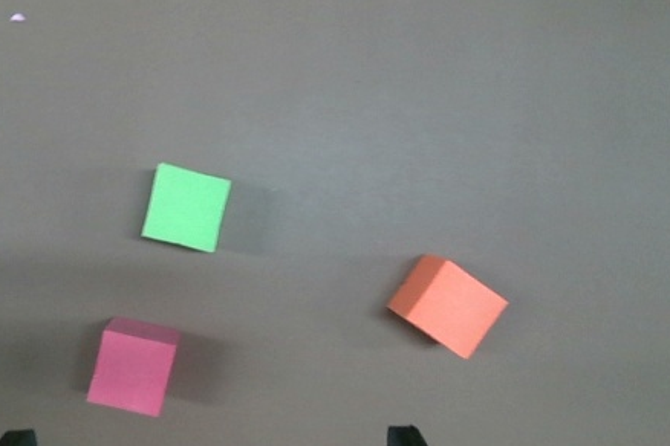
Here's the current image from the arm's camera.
the block @ 441,300 width (real):
3 inches
depth at the block @ 441,300:
19 inches
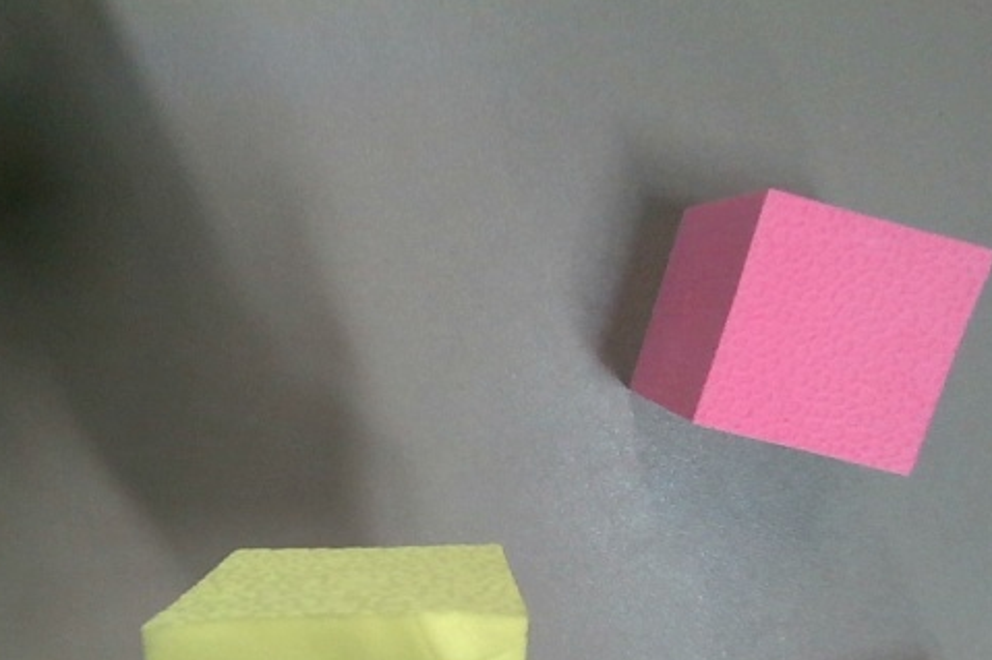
the deep pink block @ 806,327 width (real):
3 inches
depth at the deep pink block @ 806,327:
8 inches
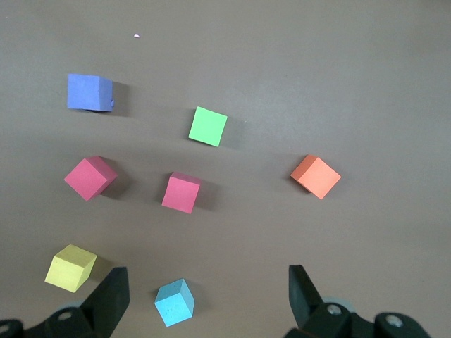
the yellow cube @ 71,267 width (real):
3 inches
depth at the green block @ 208,123:
20 inches
